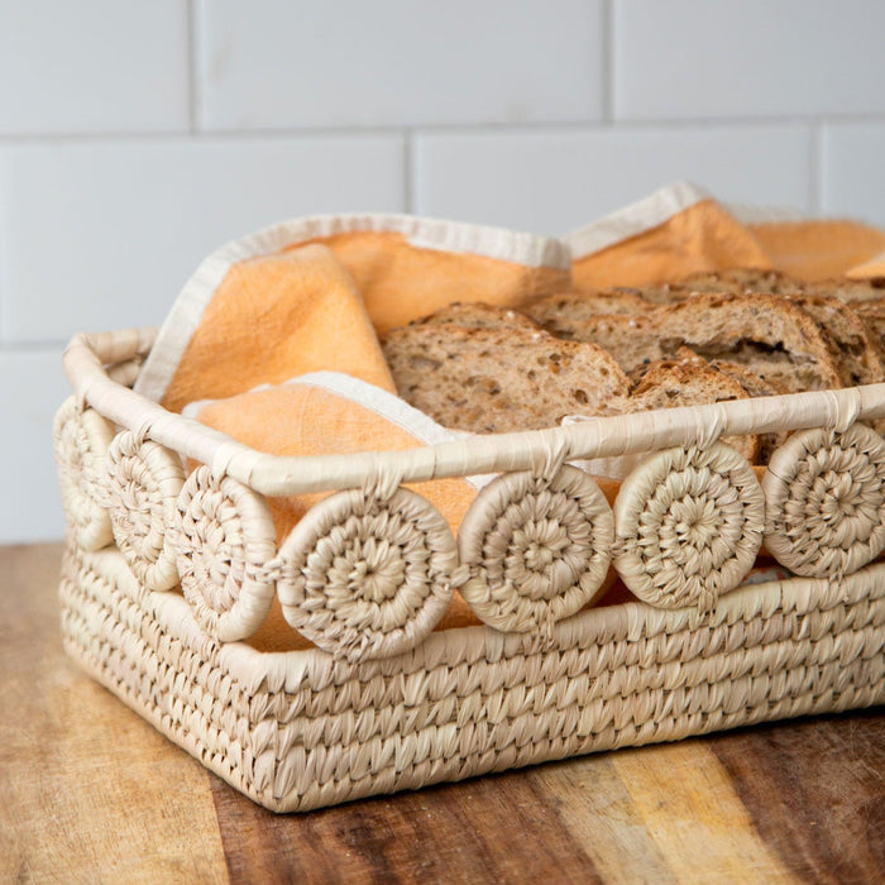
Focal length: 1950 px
- measured depth of point 263,478: 595 millimeters.
- distant one of point 775,80, the bread @ 721,338: Point 775,80.
- camera-to-woven circle medallion @ 368,573 distance: 610 millimeters.
- range the woven circle medallion @ 368,573 to the bread @ 721,338: 202 millimeters.
- direct distance point 775,80–point 263,478: 490 millimeters.
- point 589,556 distance to camera: 639 millimeters.
- camera depth of point 4,297: 939 millimeters.
